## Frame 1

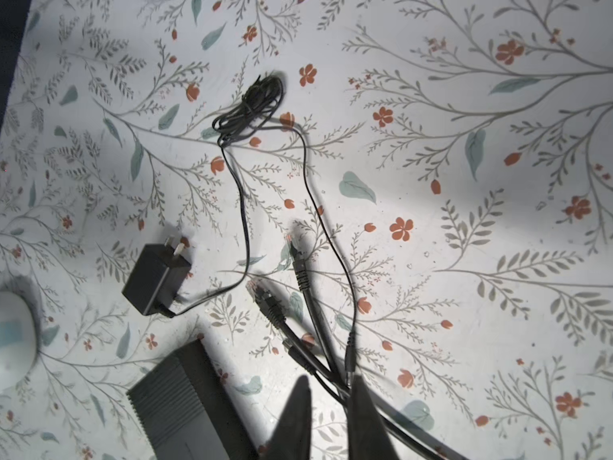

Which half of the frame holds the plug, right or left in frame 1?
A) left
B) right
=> A) left
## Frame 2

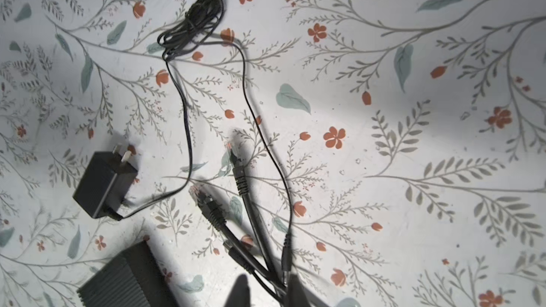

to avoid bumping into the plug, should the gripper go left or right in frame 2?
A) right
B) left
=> A) right
